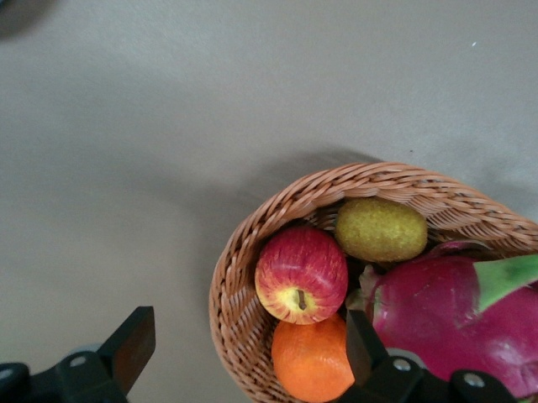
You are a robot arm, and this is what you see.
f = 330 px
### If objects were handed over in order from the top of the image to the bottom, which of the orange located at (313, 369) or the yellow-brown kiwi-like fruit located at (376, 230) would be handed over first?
The yellow-brown kiwi-like fruit.

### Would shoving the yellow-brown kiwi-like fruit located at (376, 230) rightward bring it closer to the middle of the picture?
No.

